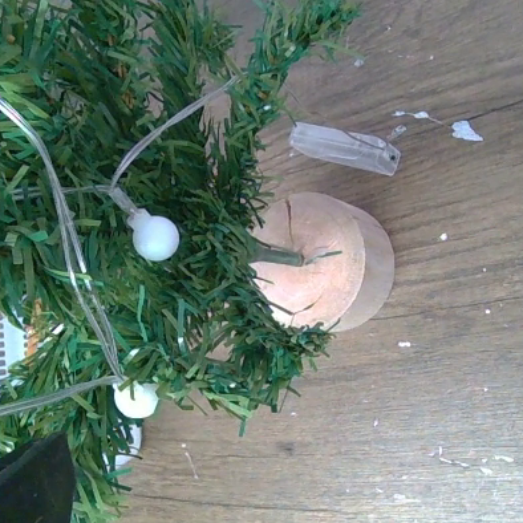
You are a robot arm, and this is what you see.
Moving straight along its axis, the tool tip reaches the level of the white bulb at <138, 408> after 60 mm.
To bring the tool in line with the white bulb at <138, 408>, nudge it left.
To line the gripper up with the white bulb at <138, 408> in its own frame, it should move 59 mm left and 32 mm down.
